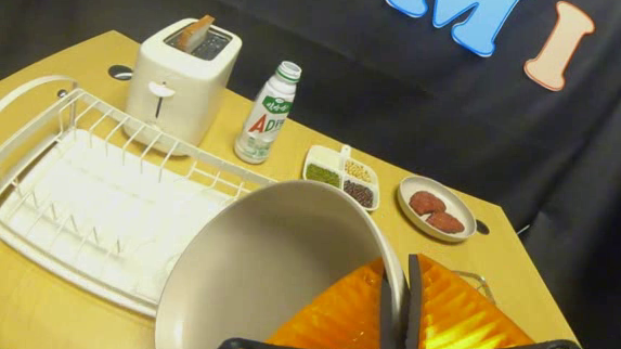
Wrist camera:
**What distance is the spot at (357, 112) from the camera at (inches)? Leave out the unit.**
19.4

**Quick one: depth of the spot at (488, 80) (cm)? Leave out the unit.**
45.5

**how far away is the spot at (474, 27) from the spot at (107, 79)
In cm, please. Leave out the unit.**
47.6

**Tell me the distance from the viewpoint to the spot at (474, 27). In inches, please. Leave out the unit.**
16.3

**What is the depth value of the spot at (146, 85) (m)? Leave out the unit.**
0.233

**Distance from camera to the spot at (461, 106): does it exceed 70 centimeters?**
no

